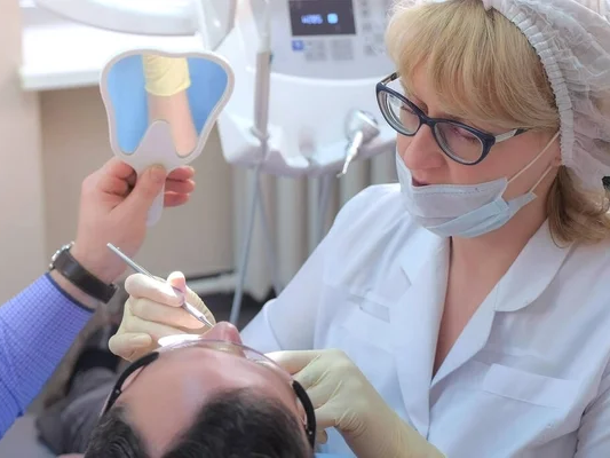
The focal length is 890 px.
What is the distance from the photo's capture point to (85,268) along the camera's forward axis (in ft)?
4.39

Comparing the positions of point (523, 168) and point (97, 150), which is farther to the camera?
point (97, 150)

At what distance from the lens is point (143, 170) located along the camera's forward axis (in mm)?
1341

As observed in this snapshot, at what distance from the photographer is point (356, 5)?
1.83 meters

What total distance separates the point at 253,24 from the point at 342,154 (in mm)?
308

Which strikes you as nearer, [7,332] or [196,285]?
[7,332]

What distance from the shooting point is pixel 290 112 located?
71.7 inches

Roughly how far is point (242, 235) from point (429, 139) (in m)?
1.41

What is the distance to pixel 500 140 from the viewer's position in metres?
1.21

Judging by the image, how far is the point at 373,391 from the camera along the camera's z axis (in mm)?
1128

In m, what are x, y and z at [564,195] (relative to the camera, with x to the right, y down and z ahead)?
(0.38, -0.05, 1.33)

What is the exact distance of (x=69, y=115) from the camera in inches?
91.9

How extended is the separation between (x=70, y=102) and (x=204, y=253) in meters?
0.63

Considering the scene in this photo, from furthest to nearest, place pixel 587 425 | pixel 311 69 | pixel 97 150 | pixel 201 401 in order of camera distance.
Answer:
pixel 97 150, pixel 311 69, pixel 587 425, pixel 201 401

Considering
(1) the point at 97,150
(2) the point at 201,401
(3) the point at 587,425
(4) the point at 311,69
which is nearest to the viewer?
(2) the point at 201,401

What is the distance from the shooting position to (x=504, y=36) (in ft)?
3.83

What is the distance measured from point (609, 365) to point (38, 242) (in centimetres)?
148

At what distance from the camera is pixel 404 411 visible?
4.40 ft

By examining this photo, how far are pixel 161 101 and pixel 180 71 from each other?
0.05m

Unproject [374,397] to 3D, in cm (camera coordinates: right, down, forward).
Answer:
(9, 21, 112)

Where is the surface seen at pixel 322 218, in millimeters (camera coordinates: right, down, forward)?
(40, -26, 2104)

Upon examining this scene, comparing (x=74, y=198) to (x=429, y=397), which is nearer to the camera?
(x=429, y=397)

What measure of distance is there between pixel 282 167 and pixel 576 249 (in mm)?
652
